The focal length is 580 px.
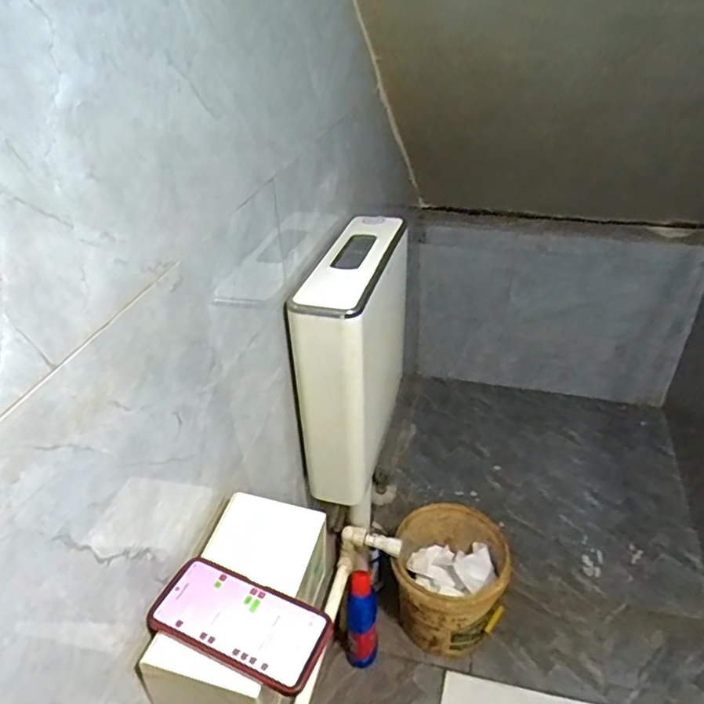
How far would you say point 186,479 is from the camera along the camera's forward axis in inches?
23.48

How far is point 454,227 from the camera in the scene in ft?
6.337

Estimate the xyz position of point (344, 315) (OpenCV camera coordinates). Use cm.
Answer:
(-1.0, -4.9, 77.6)

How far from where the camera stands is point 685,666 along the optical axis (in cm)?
136.6

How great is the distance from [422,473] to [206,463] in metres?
1.290

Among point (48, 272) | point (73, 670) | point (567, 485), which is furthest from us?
point (567, 485)

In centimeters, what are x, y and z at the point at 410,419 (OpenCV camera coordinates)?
(20.6, 23.6, 203.4)

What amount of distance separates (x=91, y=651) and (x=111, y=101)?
434 millimetres

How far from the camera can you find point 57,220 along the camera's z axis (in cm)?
38.6

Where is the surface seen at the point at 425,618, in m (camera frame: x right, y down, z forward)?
(0.162, 0.589, 1.275)

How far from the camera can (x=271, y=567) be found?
656mm

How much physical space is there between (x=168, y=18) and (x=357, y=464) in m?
0.662

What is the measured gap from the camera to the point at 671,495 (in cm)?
187.8

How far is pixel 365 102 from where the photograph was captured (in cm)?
121.9

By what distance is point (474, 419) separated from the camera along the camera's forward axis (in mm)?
2108

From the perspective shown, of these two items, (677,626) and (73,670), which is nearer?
(73,670)

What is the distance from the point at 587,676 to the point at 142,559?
1205mm

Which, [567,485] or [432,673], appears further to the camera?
[567,485]

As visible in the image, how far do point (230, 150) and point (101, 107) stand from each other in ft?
0.687

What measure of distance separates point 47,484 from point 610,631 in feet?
4.751

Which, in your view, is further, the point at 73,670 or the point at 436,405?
the point at 436,405

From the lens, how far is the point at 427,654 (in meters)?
1.353

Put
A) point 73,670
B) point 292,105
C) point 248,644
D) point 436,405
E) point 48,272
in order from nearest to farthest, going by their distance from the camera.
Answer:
point 48,272 < point 73,670 < point 248,644 < point 292,105 < point 436,405
